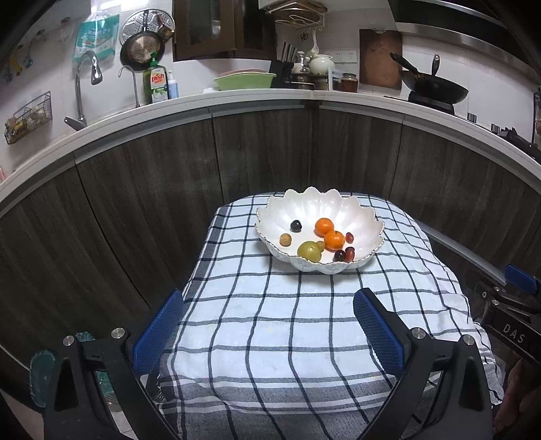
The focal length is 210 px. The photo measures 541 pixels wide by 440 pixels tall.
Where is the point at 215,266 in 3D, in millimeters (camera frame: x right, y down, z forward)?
(-109, 74, 419)

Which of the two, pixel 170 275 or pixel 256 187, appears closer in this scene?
pixel 170 275

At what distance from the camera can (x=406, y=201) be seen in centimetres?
60.3

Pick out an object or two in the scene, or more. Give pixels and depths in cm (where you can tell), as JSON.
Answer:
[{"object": "green fruit", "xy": [309, 250], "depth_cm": 38.1}, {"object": "checked cloth", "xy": [287, 322], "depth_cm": 31.3}, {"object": "dark grape", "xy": [296, 225], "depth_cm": 48.6}, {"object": "bowl", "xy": [320, 217]}]

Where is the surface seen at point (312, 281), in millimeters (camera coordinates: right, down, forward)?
(85, 96, 384)

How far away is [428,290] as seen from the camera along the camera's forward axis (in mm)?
318

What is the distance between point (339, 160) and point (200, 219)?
1.871ft

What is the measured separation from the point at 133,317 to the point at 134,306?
0.064 meters

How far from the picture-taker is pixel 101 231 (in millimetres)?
437

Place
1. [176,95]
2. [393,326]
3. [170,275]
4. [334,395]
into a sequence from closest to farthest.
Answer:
[393,326] < [334,395] < [170,275] < [176,95]

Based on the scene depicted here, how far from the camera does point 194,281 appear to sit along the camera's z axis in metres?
0.381

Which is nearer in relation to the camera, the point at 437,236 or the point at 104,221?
the point at 104,221

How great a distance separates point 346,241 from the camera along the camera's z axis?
458 mm

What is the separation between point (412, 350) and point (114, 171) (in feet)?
1.943

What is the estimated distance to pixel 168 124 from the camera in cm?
44.6

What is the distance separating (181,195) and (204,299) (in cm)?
34.4

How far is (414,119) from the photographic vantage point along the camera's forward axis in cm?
45.3

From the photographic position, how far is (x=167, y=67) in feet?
2.261
